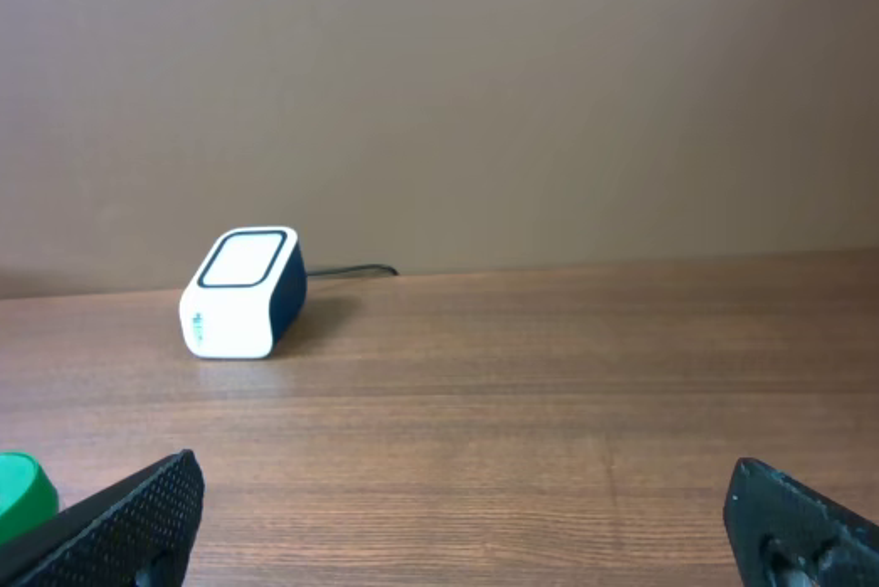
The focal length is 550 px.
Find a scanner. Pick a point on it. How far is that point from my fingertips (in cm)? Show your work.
Where the fingertips would meet: pixel (462, 482), depth ≈ 9.5 cm
Scanner: pixel (242, 293), depth ≈ 49.1 cm
Forward = object depth - fingertip depth = 49.1 - 9.5 = 39.6 cm
Right of the fingertips ≈ -19.9 cm
Down from the fingertips ≈ -2.5 cm
Distance = sqrt(forward^2 + right^2 + down^2) = sqrt(39.6^2 + (-19.9)^2 + (-2.5)^2) = 44.4 cm
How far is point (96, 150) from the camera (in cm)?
60.7
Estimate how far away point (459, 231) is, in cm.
62.7
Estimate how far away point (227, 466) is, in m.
0.376
